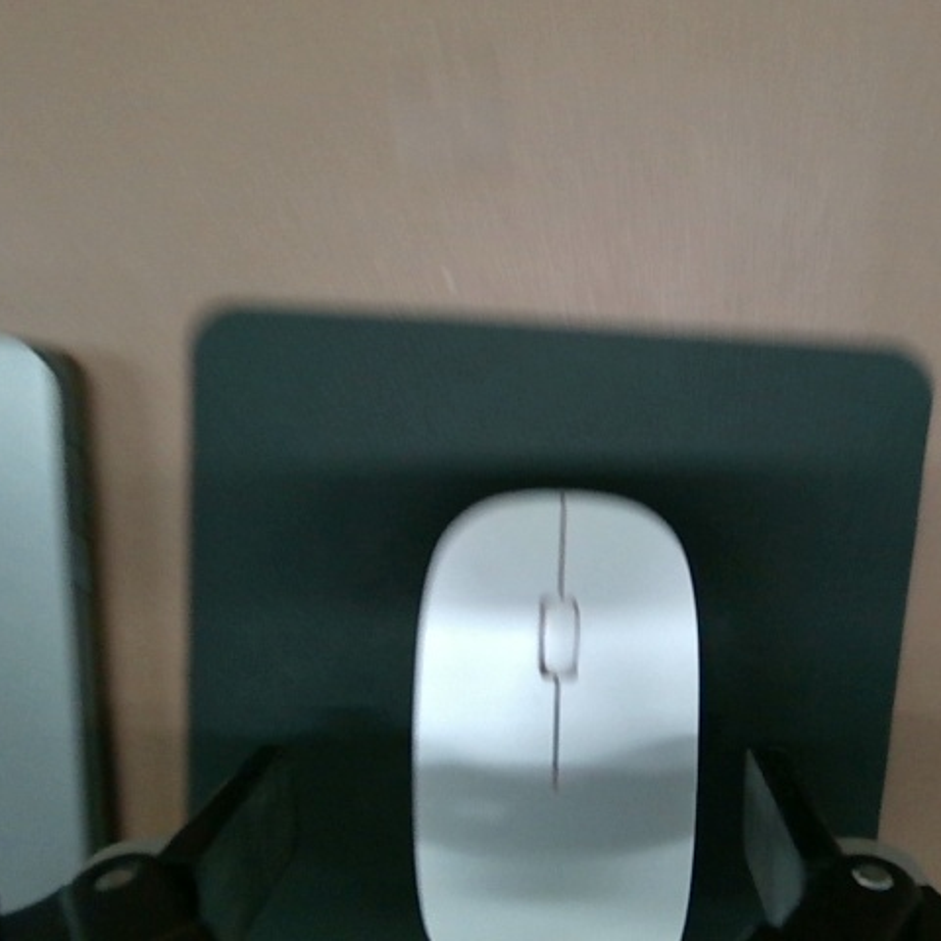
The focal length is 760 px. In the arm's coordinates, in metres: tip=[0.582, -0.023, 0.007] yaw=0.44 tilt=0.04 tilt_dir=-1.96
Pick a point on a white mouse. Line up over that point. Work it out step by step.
White mouse: at (559, 728)
Where the gripper would land: (523, 766)
Gap right in the picture ≈ 0.009 m
Gap up in the picture ≈ 0.014 m
Picture right, in the arm's axes = (cos(yaw), sin(yaw)) = (cos(0.44), sin(0.44)) = (0.905, 0.426)
Picture up, in the arm's axes = (-sin(yaw), cos(yaw)) = (-0.426, 0.905)
Move = gap right × picture right + gap up × picture up = 0.009 × (0.905, 0.426) + 0.014 × (-0.426, 0.905) = (0.002, 0.017) m
Goal = tip + move = (0.582, -0.023) + (0.002, 0.017) = (0.584, -0.006) m
Length of the move = √(0.002² + 0.017²) = 0.017 m
Lined up before the move (within 0.02 m)? 0.017 < 0.02, so yes
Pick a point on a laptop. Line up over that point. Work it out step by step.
Laptop: at (6, 610)
Where the gripper would land: (523, 766)
Gap right in the picture ≈ -0.111 m
Gap up in the picture ≈ 0.037 m
Picture right, in the arm's axes = (cos(yaw), sin(yaw)) = (cos(0.44), sin(0.44)) = (0.905, 0.426)
Picture up, in the arm's axes = (-sin(yaw), cos(yaw)) = (-0.426, 0.905)
Move = gap right × picture right + gap up × picture up = -0.111 × (0.905, 0.426) + 0.037 × (-0.426, 0.905) = (-0.116, -0.014) m
Goal = tip + move = (0.582, -0.023) + (-0.116, -0.014) = (0.466, -0.037) m
Length of the move = √((-0.116)² + (-0.014)²) = 0.117 m
Lined up before the move (within 0.02 m)? 0.117 ≥ 0.02, so no
